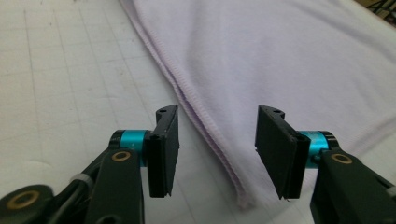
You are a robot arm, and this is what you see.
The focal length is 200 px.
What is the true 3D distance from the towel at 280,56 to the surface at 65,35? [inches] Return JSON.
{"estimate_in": 8.0}

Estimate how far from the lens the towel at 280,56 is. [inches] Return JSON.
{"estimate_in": 8.7}

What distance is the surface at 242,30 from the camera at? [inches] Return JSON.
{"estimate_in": 9.1}

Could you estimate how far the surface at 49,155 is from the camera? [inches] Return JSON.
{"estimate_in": 4.2}

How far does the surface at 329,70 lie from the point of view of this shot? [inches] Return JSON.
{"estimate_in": 9.0}

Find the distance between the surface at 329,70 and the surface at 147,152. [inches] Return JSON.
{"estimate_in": 9.3}

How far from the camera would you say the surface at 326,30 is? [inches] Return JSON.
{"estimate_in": 11.5}

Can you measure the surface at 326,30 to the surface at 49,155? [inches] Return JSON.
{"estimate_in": 13.9}

